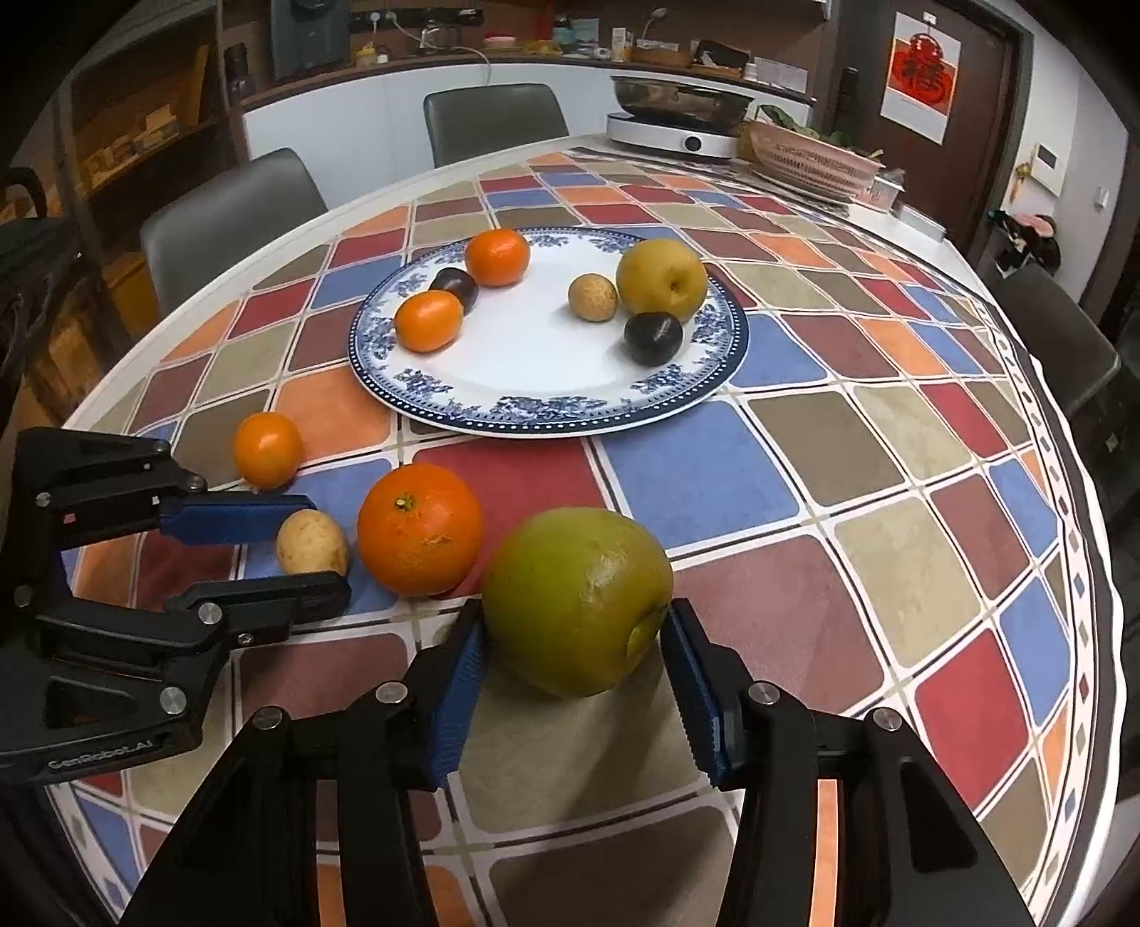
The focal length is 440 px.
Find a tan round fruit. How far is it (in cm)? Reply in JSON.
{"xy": [311, 542], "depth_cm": 11.8}
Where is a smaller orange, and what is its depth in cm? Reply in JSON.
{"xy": [496, 255], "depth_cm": 22.6}
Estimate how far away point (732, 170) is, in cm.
57.1
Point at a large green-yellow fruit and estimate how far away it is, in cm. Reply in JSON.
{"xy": [579, 584], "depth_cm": 9.4}
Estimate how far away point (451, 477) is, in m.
0.130
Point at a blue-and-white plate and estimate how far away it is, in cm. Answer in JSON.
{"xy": [524, 368], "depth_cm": 19.9}
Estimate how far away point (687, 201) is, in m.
0.397
